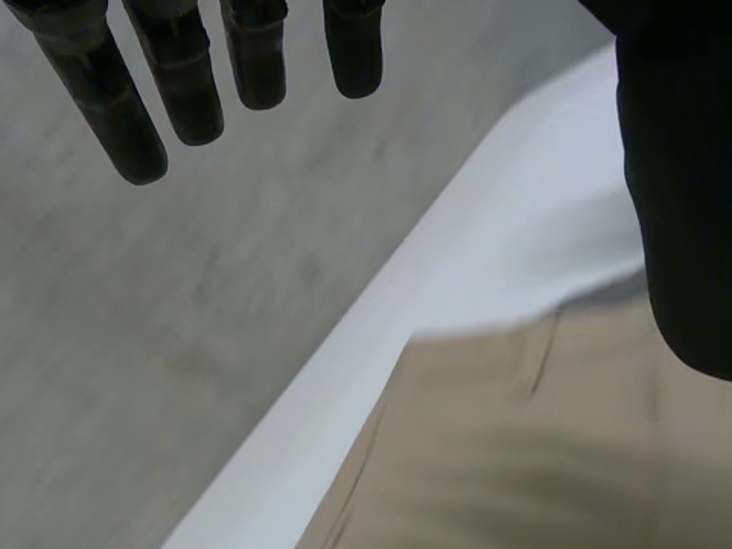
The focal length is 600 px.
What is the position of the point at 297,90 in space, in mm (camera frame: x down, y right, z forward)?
(-238, -89, 785)

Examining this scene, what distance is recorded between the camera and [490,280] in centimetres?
49.0

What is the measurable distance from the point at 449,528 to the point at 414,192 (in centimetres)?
59.9

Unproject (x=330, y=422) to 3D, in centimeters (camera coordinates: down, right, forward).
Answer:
(13.1, -3.1, 52.6)

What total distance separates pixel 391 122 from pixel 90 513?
0.611 metres

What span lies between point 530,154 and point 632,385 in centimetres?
43.8

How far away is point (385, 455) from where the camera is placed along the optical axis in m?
0.404

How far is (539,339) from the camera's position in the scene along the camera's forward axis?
1.217ft

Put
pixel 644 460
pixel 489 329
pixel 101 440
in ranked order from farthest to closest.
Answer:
pixel 101 440
pixel 489 329
pixel 644 460

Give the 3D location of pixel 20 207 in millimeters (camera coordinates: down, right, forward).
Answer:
(-69, -354, 613)

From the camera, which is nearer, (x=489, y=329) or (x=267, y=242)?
(x=489, y=329)

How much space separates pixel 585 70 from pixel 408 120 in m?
0.241

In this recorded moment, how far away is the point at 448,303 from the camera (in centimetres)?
52.1

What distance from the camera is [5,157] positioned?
0.615m

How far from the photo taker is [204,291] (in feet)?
2.258

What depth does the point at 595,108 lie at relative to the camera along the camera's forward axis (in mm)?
624

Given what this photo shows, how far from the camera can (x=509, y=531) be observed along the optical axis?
27.2cm

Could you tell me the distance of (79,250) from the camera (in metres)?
0.634

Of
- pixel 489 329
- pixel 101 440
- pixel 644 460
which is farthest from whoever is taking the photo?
pixel 101 440

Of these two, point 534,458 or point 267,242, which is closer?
point 534,458

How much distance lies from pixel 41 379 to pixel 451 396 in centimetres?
43.3

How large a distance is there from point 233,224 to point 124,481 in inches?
12.21

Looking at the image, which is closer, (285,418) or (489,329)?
(489,329)
